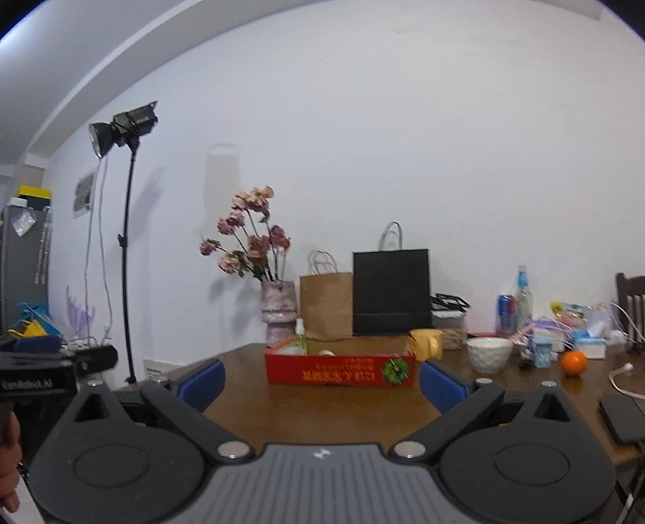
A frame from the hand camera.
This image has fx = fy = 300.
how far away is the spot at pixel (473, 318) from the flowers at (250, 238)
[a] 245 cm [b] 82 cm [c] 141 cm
[b] 82 cm

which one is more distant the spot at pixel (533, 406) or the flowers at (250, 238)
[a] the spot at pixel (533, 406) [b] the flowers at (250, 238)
[b] the flowers at (250, 238)

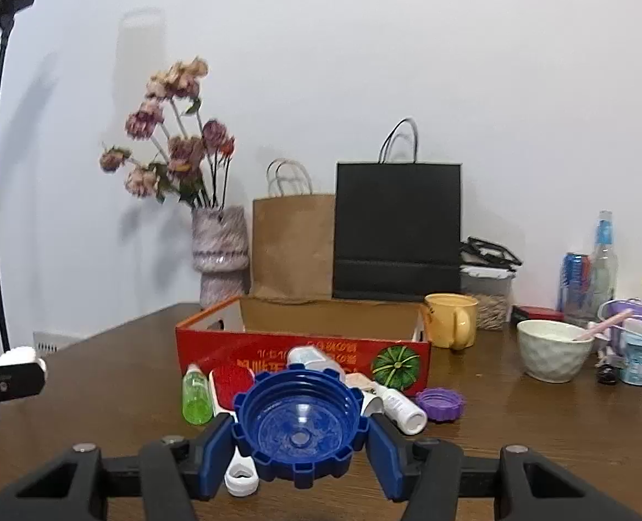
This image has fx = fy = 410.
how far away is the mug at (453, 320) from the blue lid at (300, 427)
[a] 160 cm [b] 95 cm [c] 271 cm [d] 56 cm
[d] 56 cm

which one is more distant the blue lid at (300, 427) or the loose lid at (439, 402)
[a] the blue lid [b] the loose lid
[b] the loose lid

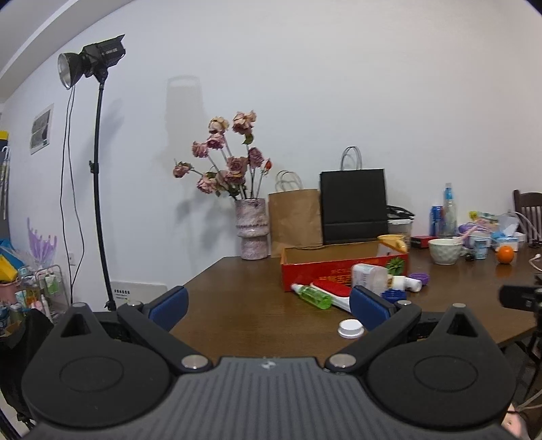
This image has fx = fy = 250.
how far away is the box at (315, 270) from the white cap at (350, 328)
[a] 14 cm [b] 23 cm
[b] 23 cm

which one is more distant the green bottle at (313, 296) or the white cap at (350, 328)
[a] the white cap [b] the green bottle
[b] the green bottle

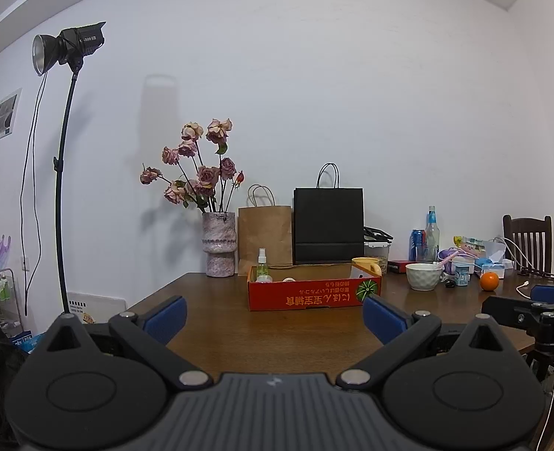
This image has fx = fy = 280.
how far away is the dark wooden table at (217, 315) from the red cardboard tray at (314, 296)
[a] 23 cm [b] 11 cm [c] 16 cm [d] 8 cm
[a] 23 cm

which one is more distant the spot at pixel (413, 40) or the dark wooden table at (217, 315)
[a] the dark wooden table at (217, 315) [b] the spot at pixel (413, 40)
[b] the spot at pixel (413, 40)

